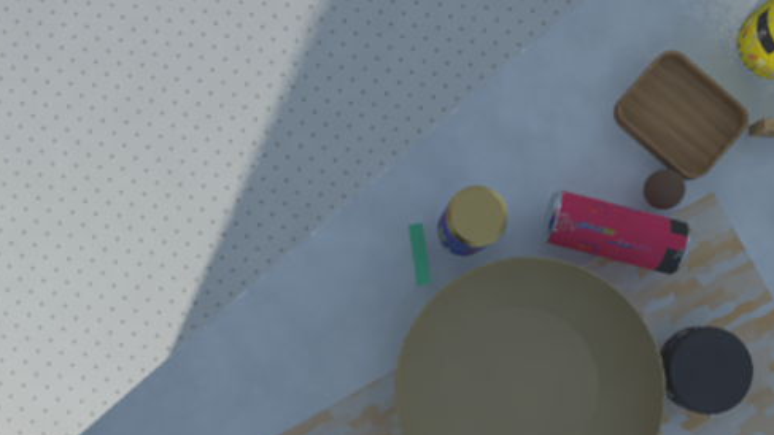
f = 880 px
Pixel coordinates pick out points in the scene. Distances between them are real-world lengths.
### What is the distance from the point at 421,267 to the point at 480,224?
13.9 cm.

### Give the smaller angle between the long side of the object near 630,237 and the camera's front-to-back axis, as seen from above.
77°.

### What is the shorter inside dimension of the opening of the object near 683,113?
8.2 cm.

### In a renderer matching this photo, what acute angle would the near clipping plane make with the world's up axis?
84°.

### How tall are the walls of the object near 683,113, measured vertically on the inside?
1.5 cm.

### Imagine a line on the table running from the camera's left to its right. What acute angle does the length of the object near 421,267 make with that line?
82°.

